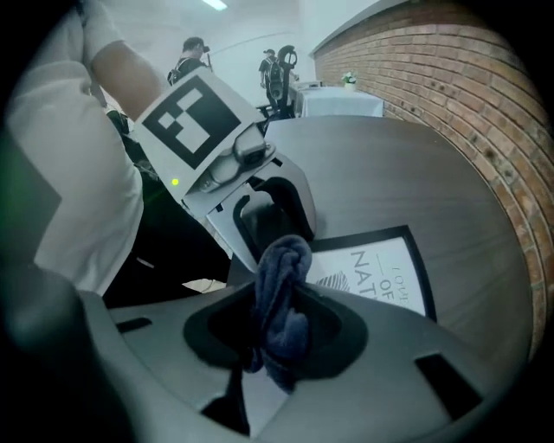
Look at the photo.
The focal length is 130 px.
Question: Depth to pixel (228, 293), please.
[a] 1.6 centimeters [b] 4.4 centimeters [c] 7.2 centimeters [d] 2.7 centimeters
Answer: c

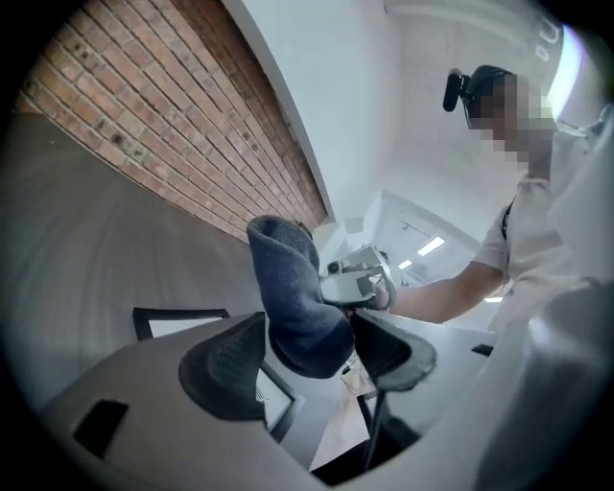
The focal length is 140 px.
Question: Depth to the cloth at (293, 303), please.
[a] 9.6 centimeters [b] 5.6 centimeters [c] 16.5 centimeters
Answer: a

